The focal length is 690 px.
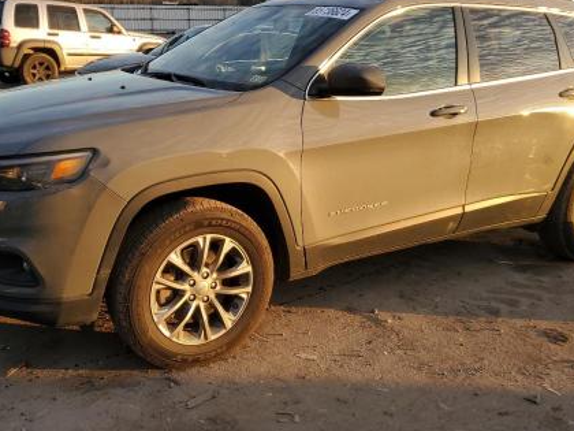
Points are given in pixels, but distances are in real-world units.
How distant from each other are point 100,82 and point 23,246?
4.34 feet

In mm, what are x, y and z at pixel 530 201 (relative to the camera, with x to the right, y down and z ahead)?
(1599, -91, 4515)

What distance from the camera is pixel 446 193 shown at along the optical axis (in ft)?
13.3

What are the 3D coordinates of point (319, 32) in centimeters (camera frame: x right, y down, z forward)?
(18, -102, 377)

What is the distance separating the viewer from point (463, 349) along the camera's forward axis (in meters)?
3.72

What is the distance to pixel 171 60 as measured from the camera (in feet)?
14.2

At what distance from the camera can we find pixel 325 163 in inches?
139

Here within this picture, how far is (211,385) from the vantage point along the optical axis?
3315 millimetres

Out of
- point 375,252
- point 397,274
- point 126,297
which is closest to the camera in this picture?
point 126,297

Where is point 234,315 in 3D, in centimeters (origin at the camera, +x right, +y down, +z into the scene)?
(-26, 50, 348)

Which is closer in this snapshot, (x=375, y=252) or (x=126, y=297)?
(x=126, y=297)

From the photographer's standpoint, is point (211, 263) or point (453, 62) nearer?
point (211, 263)

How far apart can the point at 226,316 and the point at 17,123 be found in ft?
4.45

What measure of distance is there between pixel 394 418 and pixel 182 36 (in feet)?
12.3

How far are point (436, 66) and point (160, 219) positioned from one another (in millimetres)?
1898

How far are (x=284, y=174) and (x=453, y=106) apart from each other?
3.91 feet

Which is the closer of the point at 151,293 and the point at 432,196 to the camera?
the point at 151,293

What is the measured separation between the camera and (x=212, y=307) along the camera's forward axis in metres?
3.43

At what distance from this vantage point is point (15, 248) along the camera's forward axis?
2.96m

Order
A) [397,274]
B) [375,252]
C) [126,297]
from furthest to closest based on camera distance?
[397,274] > [375,252] > [126,297]

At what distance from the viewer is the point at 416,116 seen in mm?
3815

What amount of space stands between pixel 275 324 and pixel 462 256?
1.80 meters

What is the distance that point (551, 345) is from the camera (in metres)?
3.80
